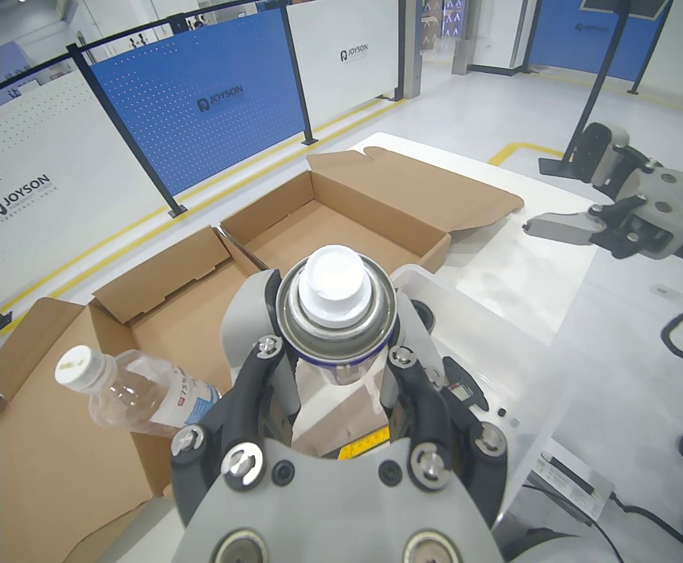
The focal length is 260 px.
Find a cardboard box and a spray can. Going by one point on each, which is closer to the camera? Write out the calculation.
Cardboard box: pixel (390, 206), depth ≈ 41.8 cm
Spray can: pixel (335, 304), depth ≈ 8.7 cm
Depths: 8.7 < 41.8
Answer: spray can
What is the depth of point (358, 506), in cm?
5.3
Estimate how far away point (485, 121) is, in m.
2.365
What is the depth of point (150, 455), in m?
0.246
